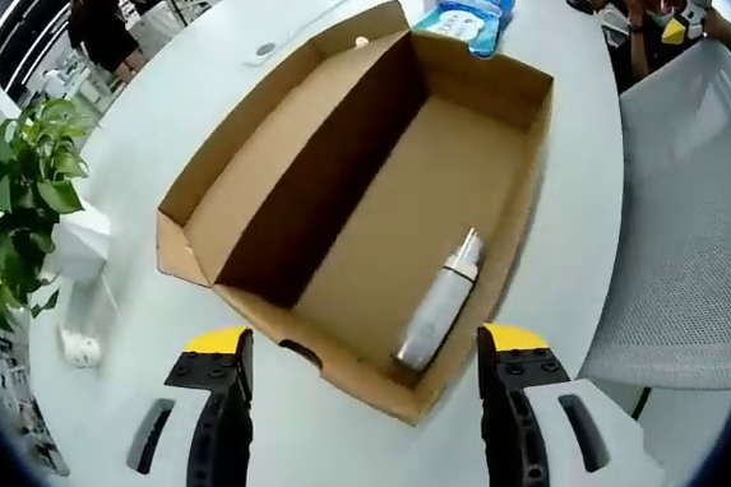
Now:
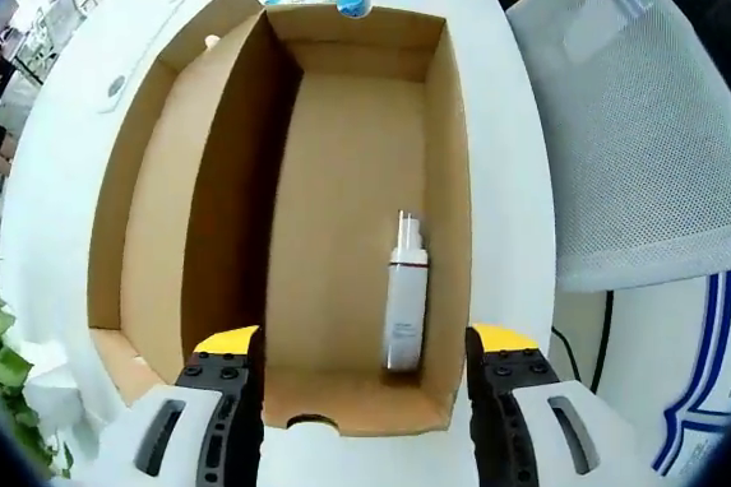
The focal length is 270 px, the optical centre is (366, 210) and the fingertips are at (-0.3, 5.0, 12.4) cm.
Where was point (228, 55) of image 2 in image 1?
[370, 57]
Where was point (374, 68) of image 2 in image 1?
[488, 108]
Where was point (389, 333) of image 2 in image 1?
[413, 328]
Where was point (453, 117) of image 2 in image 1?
[534, 161]
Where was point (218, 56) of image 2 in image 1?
[362, 56]
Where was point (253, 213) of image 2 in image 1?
[345, 188]
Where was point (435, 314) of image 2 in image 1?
[461, 323]
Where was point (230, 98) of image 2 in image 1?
[359, 92]
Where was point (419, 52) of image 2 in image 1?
[527, 104]
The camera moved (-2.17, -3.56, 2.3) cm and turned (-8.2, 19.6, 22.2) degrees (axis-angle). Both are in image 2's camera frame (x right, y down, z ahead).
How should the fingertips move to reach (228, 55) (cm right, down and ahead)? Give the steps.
Match in image 1: (370, 57)
Lens distortion: too large to triangulate
Estimated depth: about 15.8 cm
Right of the camera: about -10.3 cm
Down from the camera: about -11.7 cm
Offset = (right, down, depth) - fingertips = (-10.3, -11.7, 15.8) - (-0.3, 5.0, 12.4) = (-10.0, -16.7, 3.4) cm
If I closed now, would that point be between the fingertips? no
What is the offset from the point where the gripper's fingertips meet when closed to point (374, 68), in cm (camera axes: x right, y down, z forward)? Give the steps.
Match in image 1: (488, 108)
Lens distortion: too large to triangulate
Estimated depth: about 24.0 cm
Right of the camera: about 0.8 cm
Down from the camera: about -14.1 cm
Offset = (right, down, depth) - fingertips = (0.8, -14.1, 24.0) - (-0.3, 5.0, 12.4) = (1.1, -19.1, 11.6) cm
If I closed now, would that point be between the fingertips? no
